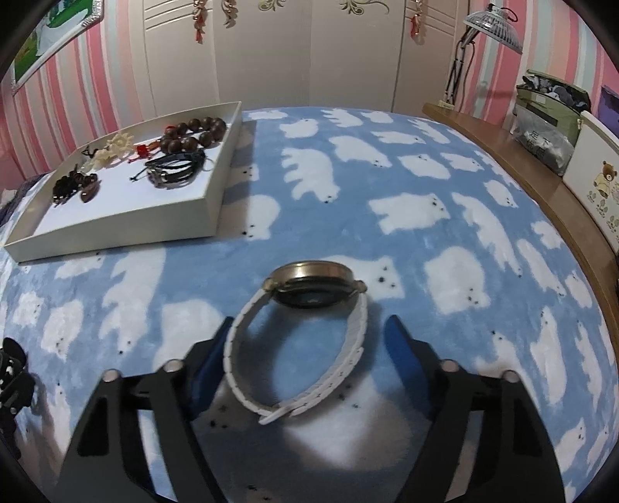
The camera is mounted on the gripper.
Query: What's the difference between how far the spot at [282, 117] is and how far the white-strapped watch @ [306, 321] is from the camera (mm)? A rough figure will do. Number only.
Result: 188
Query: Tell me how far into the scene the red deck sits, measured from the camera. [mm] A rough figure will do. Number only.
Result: Not in this picture
